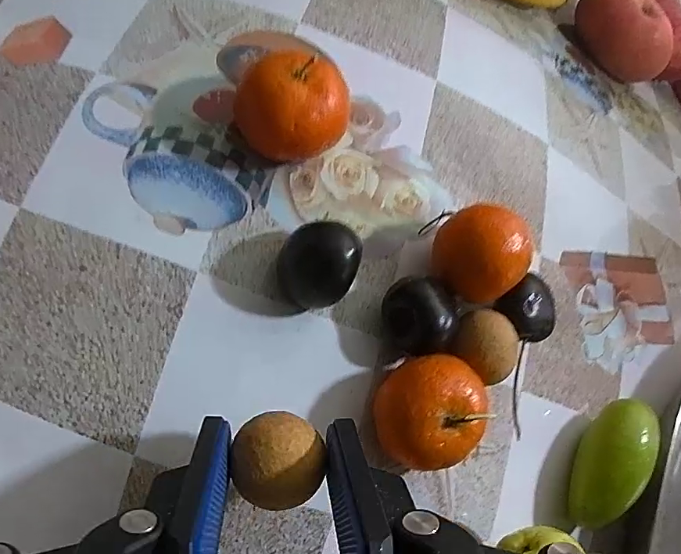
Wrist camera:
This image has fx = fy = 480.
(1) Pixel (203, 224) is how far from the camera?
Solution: 154 mm
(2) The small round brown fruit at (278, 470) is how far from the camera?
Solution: 106 mm
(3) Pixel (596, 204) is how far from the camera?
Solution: 228 mm
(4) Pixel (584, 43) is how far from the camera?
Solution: 280 mm
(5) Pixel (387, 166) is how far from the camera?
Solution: 187 mm
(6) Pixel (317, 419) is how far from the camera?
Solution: 149 mm
